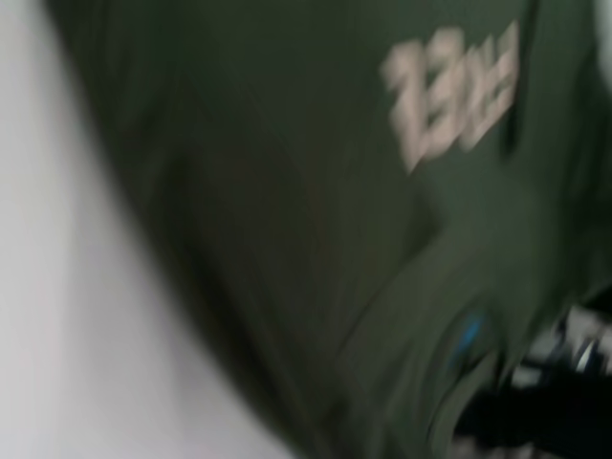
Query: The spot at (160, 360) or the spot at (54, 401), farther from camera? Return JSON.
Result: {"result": "spot at (160, 360)"}
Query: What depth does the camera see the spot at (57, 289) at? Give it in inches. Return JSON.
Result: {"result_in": 6.0}
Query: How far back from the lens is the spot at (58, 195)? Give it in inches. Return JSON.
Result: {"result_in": 5.9}
